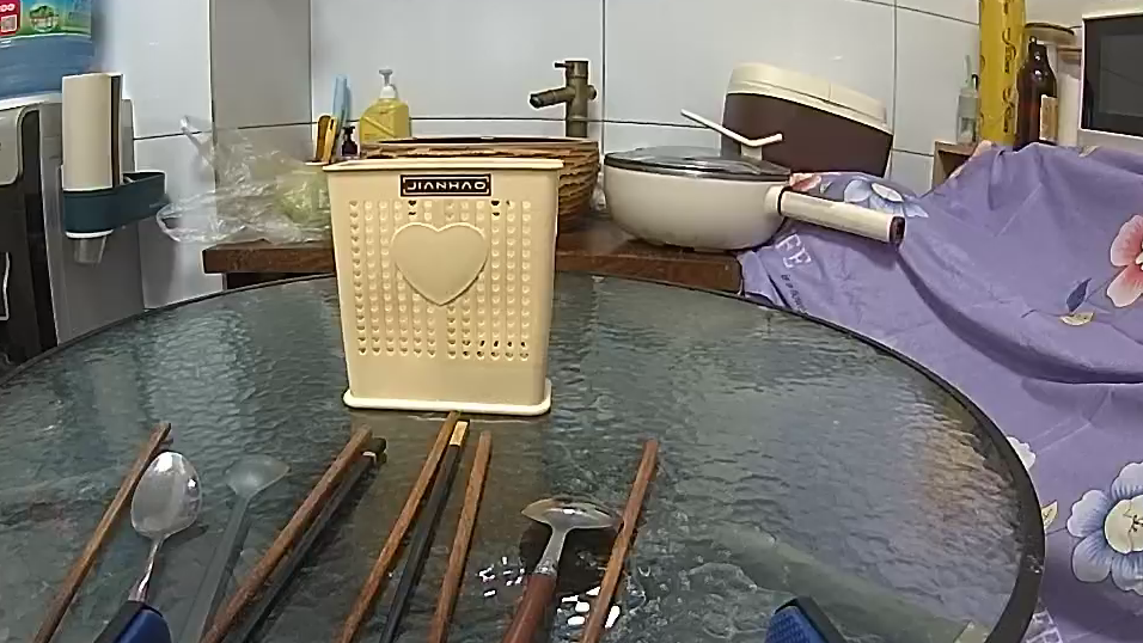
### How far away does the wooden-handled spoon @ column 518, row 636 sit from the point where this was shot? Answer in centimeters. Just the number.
24.7

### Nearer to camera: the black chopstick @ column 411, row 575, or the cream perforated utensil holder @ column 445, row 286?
black chopstick

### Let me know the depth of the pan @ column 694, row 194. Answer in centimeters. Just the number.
92.9

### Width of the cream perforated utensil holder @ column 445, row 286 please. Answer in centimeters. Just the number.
13.2

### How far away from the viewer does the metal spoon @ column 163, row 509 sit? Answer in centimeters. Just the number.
33.3

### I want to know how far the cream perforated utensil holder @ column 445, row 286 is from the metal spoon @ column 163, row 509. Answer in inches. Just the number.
8.3

